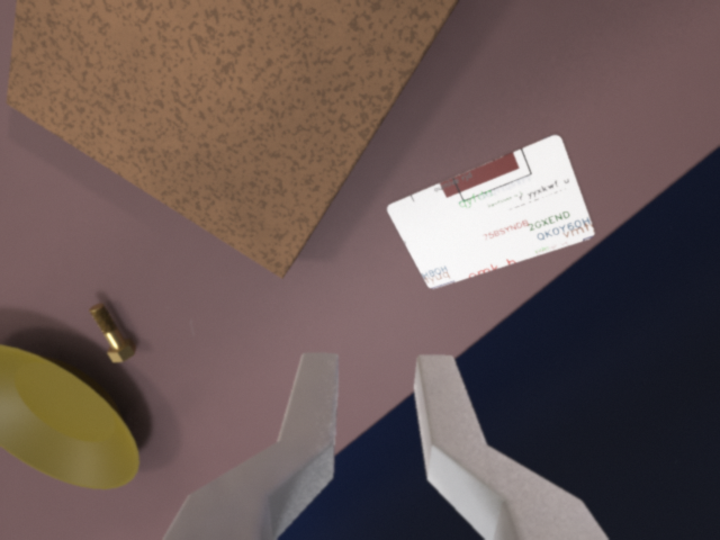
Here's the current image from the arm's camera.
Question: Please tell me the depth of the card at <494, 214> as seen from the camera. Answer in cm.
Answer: 22.8 centimetres

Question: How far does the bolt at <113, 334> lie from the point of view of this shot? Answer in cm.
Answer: 32.6 centimetres

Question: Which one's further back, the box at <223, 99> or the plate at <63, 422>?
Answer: the plate

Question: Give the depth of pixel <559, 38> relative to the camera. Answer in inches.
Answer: 7.3 inches

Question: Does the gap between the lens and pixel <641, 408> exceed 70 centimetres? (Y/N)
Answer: N

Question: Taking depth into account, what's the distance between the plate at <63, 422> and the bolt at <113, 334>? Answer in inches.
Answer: 6.1 inches

